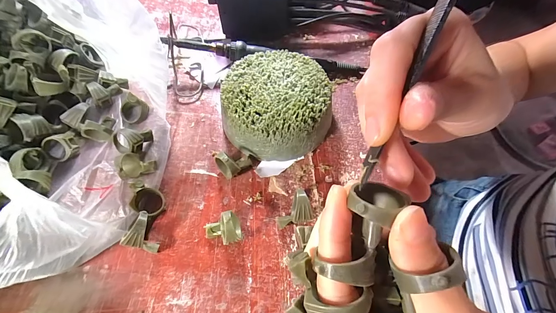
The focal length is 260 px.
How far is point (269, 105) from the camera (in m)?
0.23
